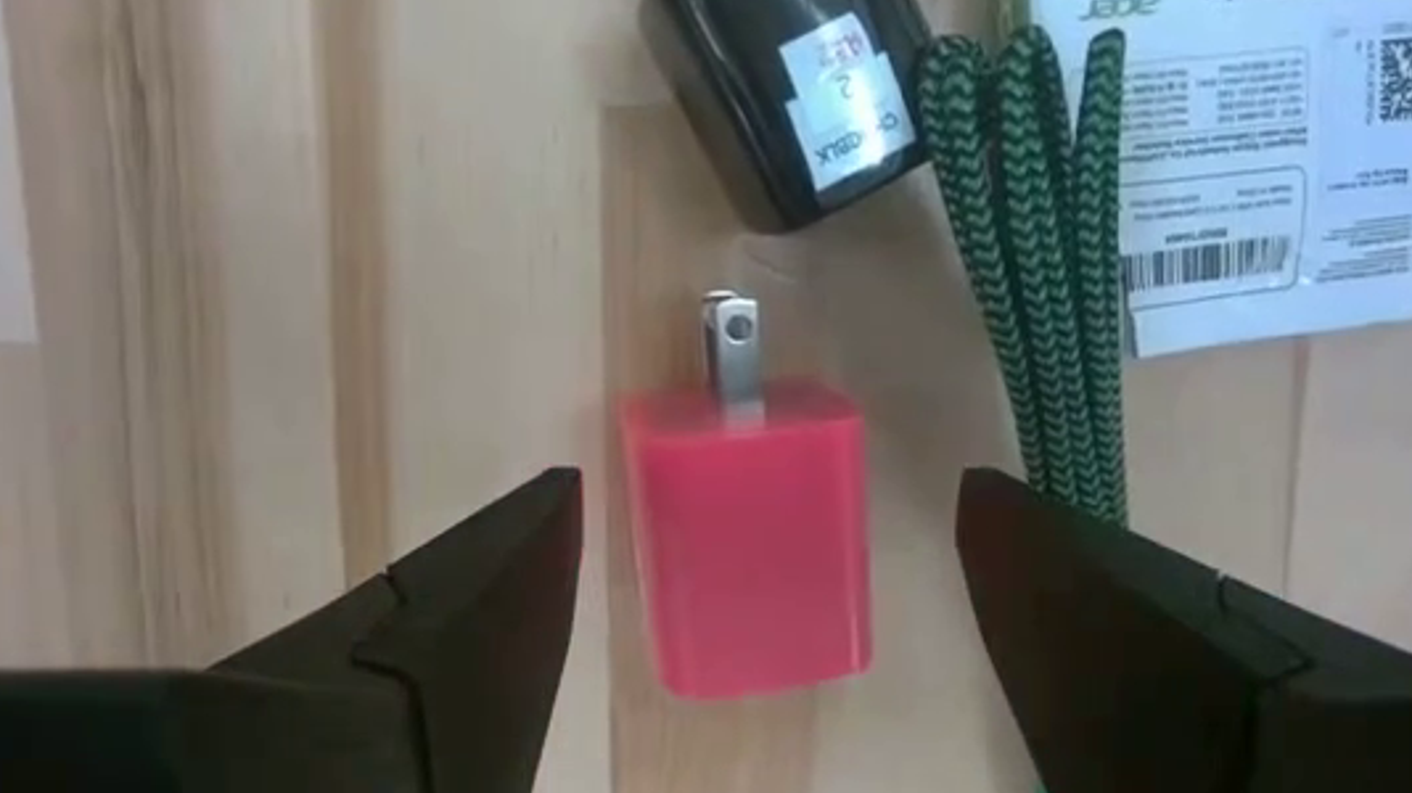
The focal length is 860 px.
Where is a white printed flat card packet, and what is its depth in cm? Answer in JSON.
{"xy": [1257, 96], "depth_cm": 13.7}
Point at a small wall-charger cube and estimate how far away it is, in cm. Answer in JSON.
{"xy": [746, 540], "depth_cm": 11.9}
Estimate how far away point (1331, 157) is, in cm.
14.0
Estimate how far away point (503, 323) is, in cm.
14.2
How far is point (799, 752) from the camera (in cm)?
16.1
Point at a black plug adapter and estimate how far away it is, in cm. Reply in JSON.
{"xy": [789, 43], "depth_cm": 11.0}
